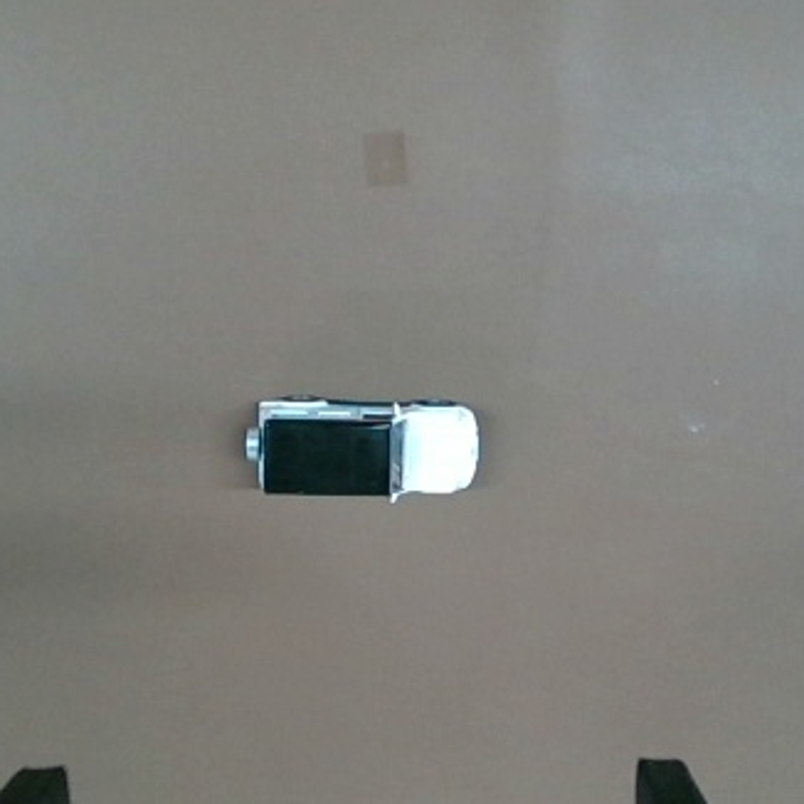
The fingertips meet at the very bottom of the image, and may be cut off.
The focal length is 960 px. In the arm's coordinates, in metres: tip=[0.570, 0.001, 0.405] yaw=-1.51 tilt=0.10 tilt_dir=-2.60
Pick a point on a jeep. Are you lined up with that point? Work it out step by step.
Jeep: pixel (366, 450)
Going straight down, the gripper lands at: (369, 411)
Offset right in the picture ≈ -0.002 m
Offset up in the picture ≈ -0.019 m
Picture right, in the arm's axes = (cos(yaw), sin(yaw)) = (cos(-1.51), sin(-1.51)) = (0.061, -0.998)
Picture up, in the arm's axes = (-sin(yaw), cos(yaw)) = (0.998, 0.061)
Move = offset right * picture right + offset up * picture up = -0.002 * (0.061, -0.998) + (-0.019) * (0.998, 0.061) = (-0.019, 0.001) m
New position = tip + move = (0.570, 0.001) + (-0.019, 0.001) = (0.551, 0.002) m
Distance to move = sqrt((-0.019)^2 + 0.001^2) = 0.019 m
Lined up (within 0.02 m)? 0.019 < 0.02, so yes
